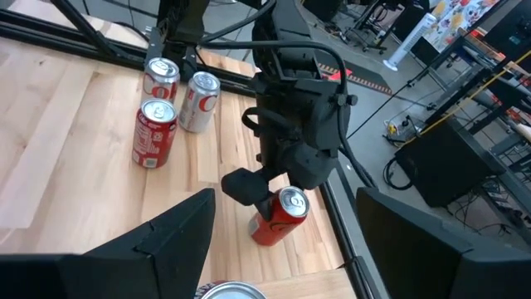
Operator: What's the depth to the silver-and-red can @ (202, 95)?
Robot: around 52.4 cm
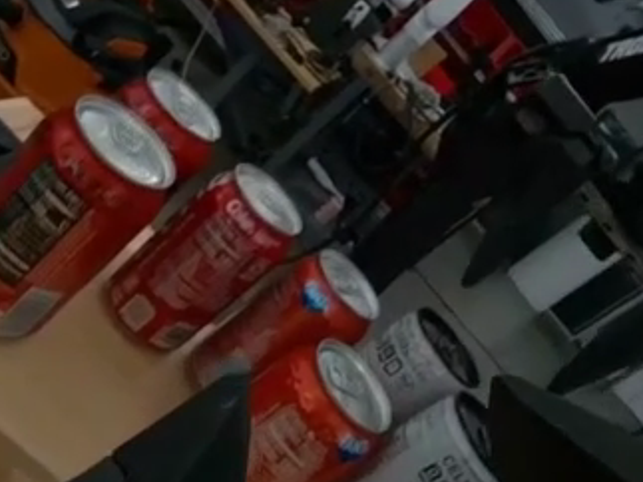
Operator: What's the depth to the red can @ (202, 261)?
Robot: around 37.3 cm
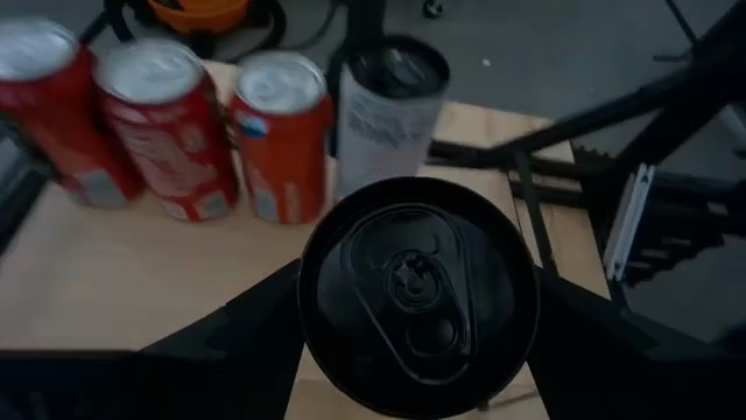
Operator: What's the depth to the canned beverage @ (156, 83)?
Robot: around 21.3 cm
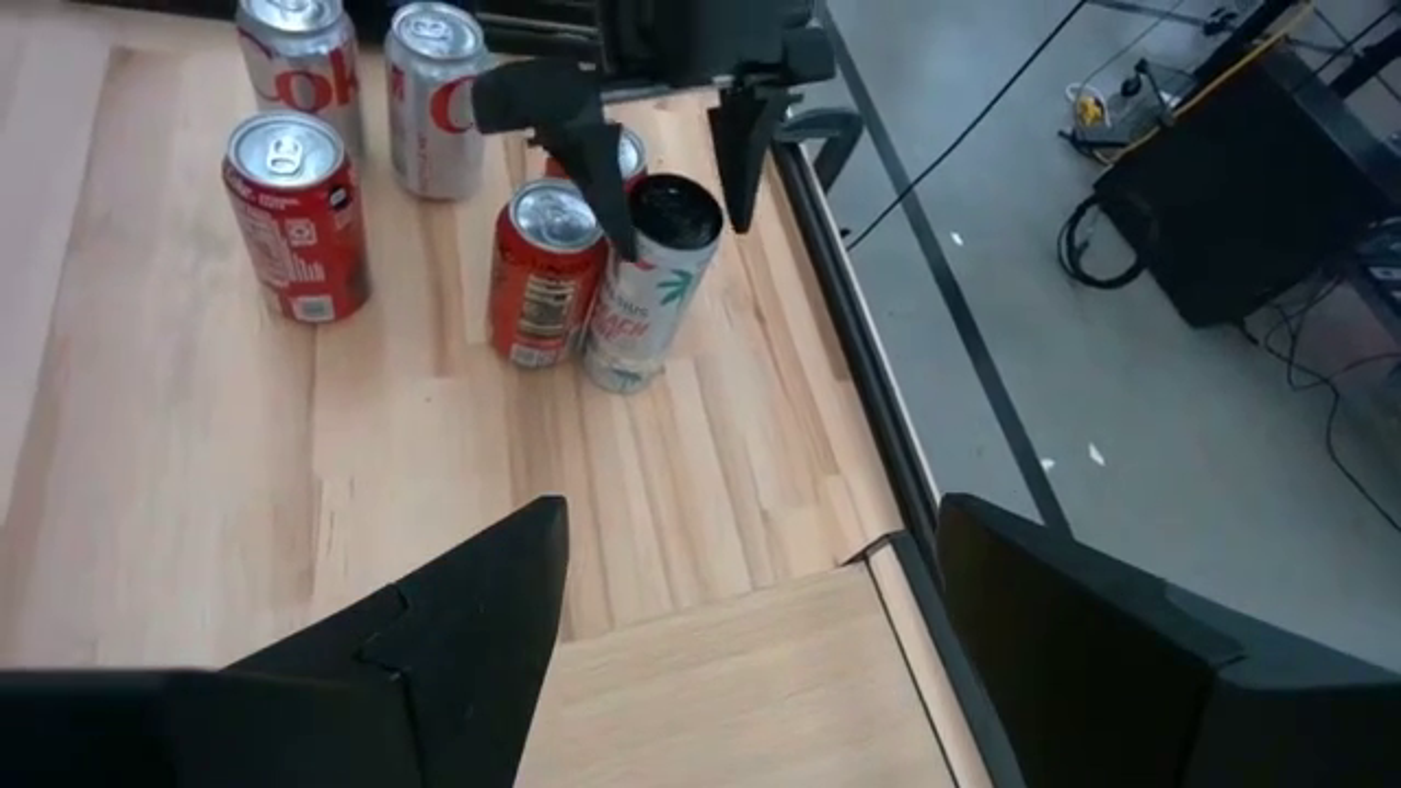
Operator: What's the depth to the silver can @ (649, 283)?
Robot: around 39.7 cm
